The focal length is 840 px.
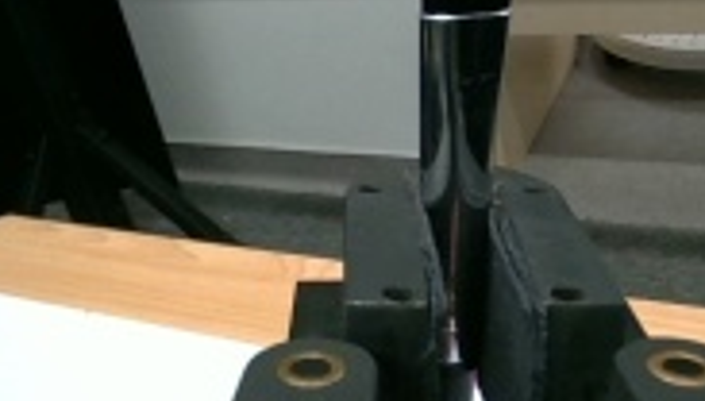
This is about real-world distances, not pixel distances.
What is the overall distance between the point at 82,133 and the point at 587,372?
1.624 meters

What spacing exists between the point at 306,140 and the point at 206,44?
281mm

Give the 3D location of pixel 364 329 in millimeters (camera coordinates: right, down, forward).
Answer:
(1, 12, 79)

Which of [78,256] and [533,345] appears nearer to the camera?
[533,345]

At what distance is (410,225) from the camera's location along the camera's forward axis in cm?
9.3

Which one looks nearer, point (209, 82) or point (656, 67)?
point (209, 82)

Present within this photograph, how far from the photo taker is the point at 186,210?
63.81 inches

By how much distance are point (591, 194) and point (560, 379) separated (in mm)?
1544

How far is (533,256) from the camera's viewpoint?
0.085 m

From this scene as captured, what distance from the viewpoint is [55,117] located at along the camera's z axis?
157.3 cm

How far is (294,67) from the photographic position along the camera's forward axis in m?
1.643

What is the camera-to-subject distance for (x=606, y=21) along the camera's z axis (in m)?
1.365

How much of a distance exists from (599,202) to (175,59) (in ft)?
2.960

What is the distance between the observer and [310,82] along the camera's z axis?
1.647m

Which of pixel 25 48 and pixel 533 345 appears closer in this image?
pixel 533 345

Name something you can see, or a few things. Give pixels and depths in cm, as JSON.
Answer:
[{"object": "brush", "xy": [468, 86], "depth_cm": 9.1}]

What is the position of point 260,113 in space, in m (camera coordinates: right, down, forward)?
(-0.190, -0.181, 1.742)

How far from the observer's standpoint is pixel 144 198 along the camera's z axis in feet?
5.435
